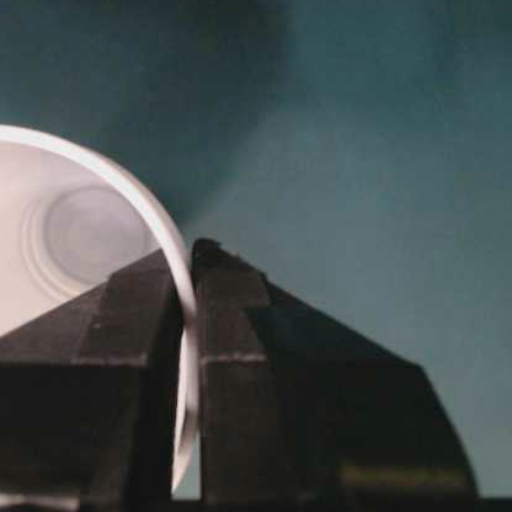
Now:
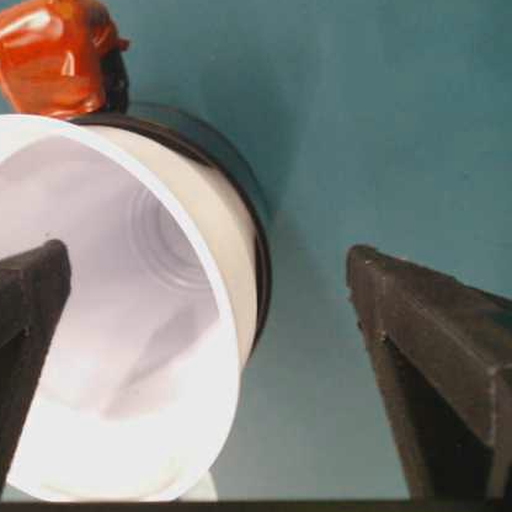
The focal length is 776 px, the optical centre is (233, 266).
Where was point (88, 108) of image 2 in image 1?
out of view
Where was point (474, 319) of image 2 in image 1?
on the gripper
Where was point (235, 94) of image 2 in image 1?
out of view
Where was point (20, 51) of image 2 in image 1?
out of view
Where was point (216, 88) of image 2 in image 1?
out of view
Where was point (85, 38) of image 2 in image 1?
out of view
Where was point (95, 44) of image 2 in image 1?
out of view
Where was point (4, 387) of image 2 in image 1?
on the gripper
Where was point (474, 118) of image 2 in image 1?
out of view
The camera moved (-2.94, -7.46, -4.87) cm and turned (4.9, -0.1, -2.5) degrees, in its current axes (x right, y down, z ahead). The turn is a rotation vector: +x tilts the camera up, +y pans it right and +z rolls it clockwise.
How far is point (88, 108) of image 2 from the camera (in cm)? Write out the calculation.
In image 1: out of view, so can't triangulate
Depth ≈ 16.3 cm
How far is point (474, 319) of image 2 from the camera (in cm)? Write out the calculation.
In image 1: it moves with the camera, so can't triangulate
Depth ≈ 8.0 cm
